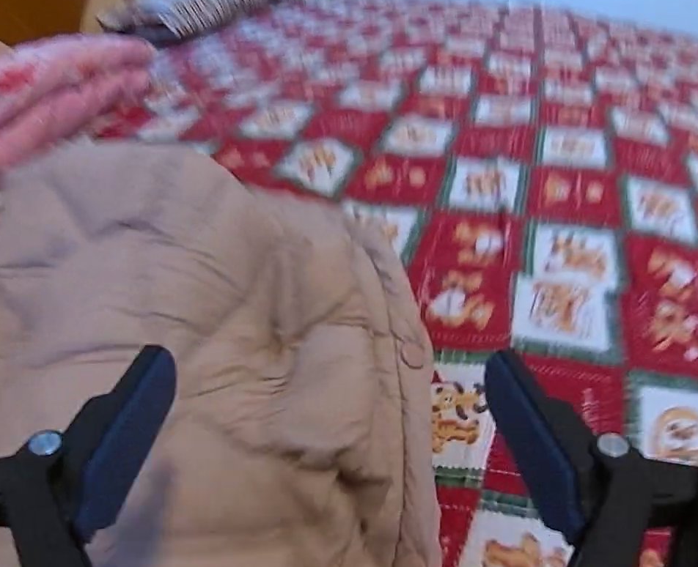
**Question:** Say the depth of point (23, 337). Use cm. Reply in plain English.
**Answer:** Depth: 18.5 centimetres.

**Question:** Say the depth of point (433, 134). Use cm. Reply in plain English.
**Answer:** Depth: 50.8 centimetres.

**Question:** Say the depth of point (561, 22). Use cm. Reply in plain English.
**Answer:** Depth: 94.2 centimetres.

**Question:** Say the depth of point (101, 46). Use cm. Reply in plain English.
**Answer:** Depth: 67.6 centimetres.

**Question:** Say the depth of point (299, 276). Use cm. Reply in plain English.
**Answer:** Depth: 22.5 centimetres.

**Question:** Say the depth of point (690, 296). Use cm. Reply in plain English.
**Answer:** Depth: 28.6 centimetres.

**Question:** Can you tell if point (592, 313) is more than 20 centimetres away from the camera? (Y/N)
**Answer:** Y.

